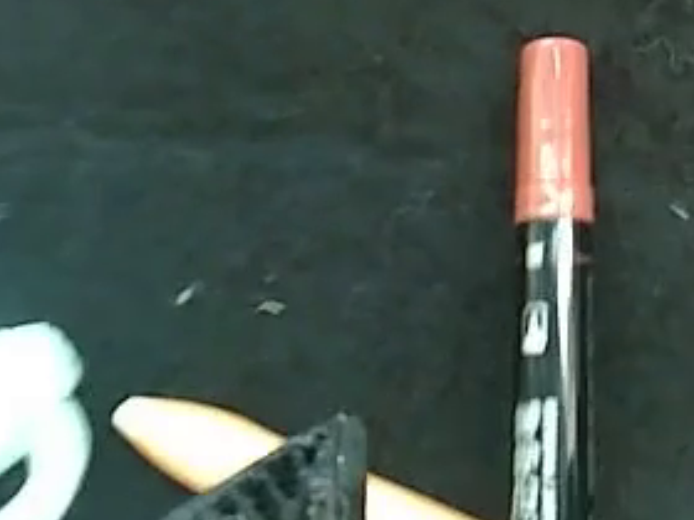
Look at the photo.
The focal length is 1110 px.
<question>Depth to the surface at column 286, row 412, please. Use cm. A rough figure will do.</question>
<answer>19 cm.</answer>
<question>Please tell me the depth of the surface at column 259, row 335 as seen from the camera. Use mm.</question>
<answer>197 mm.</answer>
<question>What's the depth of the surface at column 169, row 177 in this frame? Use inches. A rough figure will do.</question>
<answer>8 in.</answer>
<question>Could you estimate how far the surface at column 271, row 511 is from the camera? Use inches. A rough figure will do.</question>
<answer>5 in.</answer>
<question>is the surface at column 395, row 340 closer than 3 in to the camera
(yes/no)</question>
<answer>No.</answer>
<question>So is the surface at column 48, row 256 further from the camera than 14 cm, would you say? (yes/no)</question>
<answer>Yes.</answer>
